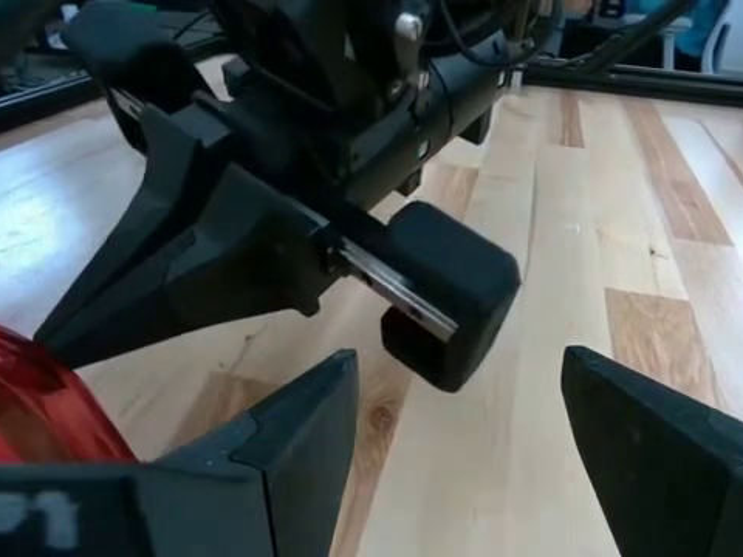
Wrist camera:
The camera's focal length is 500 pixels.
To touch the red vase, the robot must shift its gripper 10.2 cm to the left, 1.0 cm down and 0.2 cm back.
